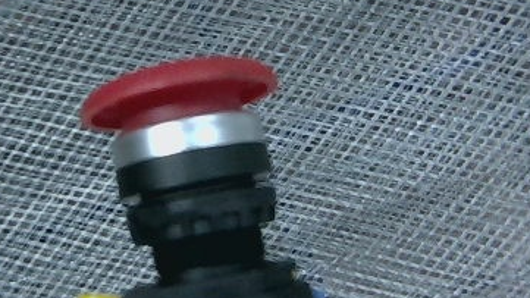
The red cap measures 10 millimeters across.
In real life, the red cap is about 39 millimeters long.
